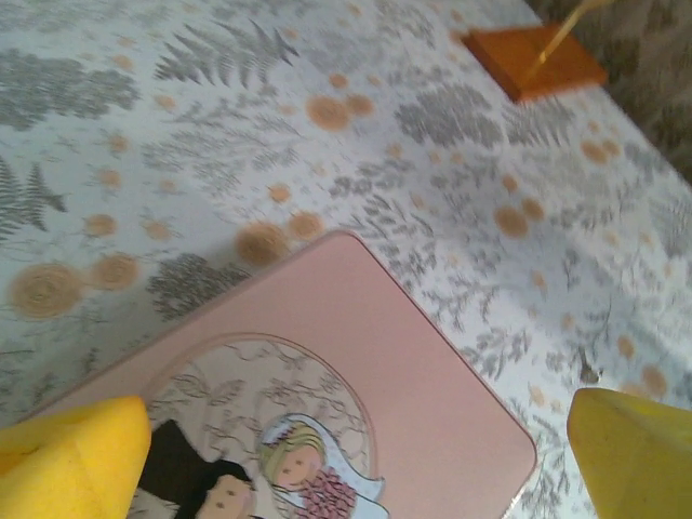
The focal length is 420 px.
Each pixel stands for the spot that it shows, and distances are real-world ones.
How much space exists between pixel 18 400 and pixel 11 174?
164 millimetres

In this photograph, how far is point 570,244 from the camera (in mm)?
452

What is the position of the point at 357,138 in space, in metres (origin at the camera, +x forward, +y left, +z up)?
(0.428, -0.008, 0.123)

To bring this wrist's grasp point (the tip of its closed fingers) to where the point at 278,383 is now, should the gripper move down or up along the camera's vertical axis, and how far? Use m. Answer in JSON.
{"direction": "down", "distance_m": 0.026}

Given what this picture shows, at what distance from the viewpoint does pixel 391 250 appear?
14.73 inches

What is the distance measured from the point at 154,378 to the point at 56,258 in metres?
0.15

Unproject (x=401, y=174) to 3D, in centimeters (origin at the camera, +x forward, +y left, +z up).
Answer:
(42.3, -5.2, 8.6)

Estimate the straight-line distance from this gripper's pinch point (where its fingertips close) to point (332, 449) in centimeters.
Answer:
12.1

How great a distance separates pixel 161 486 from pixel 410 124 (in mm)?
406

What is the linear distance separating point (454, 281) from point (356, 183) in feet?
0.42

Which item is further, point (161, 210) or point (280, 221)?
point (280, 221)

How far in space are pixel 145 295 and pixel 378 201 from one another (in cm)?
21.5

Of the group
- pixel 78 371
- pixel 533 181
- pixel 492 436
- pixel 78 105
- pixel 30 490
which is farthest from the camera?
pixel 533 181

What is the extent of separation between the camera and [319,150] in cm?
40.4

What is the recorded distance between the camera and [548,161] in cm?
51.1

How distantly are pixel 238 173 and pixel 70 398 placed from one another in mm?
230

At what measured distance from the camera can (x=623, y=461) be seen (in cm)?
7.6

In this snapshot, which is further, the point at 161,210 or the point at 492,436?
the point at 161,210

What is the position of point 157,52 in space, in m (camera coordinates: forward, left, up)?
(0.400, 0.184, 0.199)

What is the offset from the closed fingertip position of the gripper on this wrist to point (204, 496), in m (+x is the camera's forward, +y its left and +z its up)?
(0.082, 0.063, -0.065)

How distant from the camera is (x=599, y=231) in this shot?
0.48 meters

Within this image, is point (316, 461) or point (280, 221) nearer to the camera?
point (316, 461)

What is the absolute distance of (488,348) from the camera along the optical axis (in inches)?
14.04

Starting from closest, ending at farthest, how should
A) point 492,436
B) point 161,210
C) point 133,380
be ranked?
1. point 133,380
2. point 492,436
3. point 161,210

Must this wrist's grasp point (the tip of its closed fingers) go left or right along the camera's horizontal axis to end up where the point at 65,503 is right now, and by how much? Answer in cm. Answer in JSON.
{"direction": "left", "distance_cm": 4.9}

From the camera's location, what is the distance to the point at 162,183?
336 mm

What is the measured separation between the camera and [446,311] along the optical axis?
0.36 meters
